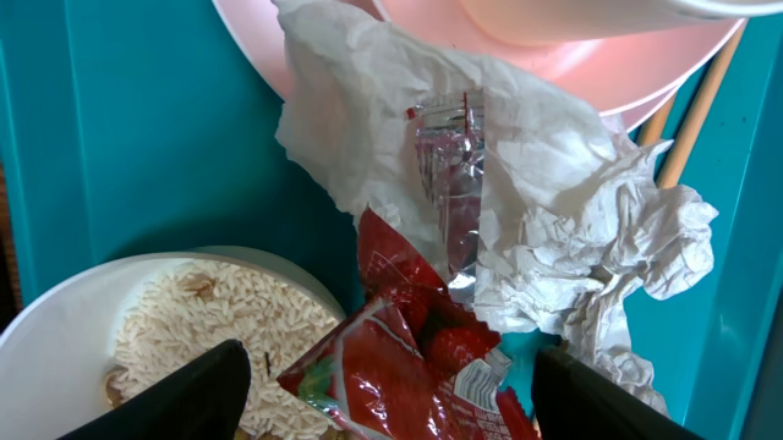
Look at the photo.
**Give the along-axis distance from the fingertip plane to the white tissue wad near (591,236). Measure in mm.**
Looks like 22 millimetres.

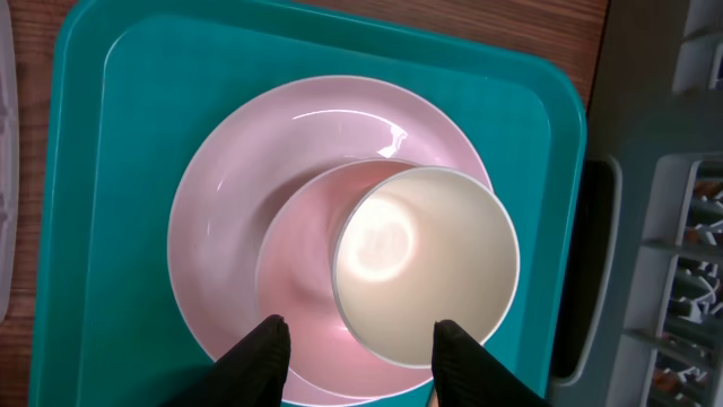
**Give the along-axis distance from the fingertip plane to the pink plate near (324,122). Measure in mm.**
Looks like 138 millimetres.

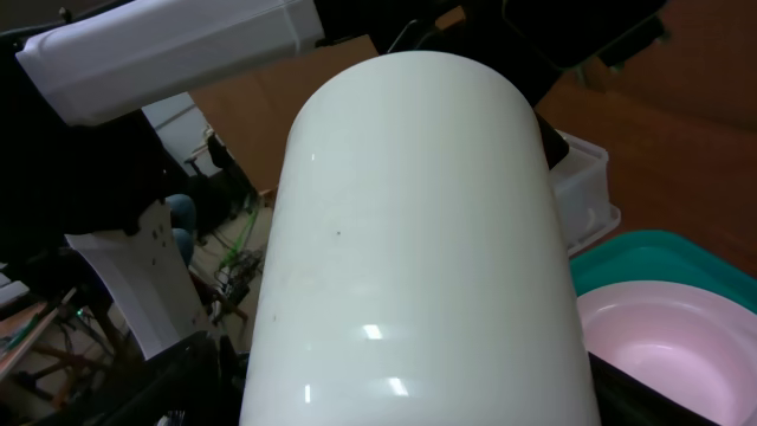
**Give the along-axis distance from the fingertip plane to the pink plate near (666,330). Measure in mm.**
Looks like 212 millimetres.

